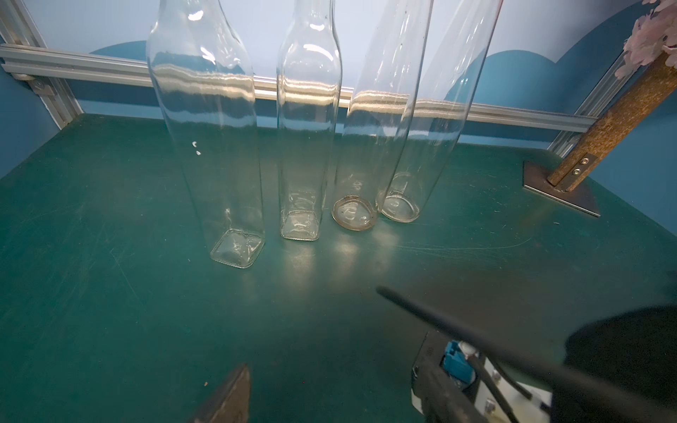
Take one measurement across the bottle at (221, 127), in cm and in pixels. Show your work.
Actual size ≈ 6.3 cm
Edges: (173, 143), (255, 116)
Apparent size = √((255 - 173)² + (143 - 116)²) = 86 px
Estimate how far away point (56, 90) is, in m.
0.396
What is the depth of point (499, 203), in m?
0.447
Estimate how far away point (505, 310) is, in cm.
28.7
